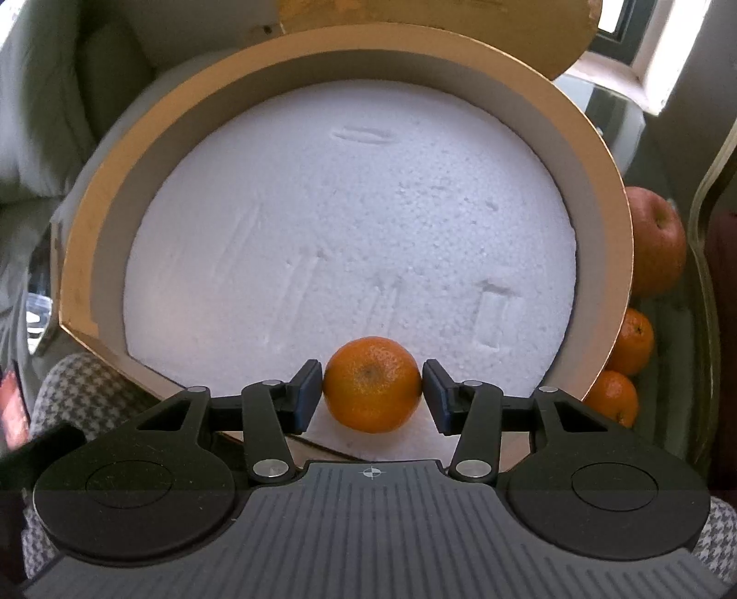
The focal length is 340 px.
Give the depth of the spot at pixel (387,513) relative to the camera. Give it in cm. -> approx. 4.8 centimetres
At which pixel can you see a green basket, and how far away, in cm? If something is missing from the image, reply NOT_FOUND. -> NOT_FOUND
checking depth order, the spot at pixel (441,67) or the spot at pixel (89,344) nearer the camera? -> the spot at pixel (89,344)
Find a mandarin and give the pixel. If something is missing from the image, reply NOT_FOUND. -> (371,385)
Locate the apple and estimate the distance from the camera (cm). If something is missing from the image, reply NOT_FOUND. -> (656,240), 16.0 centimetres
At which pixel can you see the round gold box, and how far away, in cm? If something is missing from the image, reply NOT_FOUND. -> (594,152), 17.6 centimetres
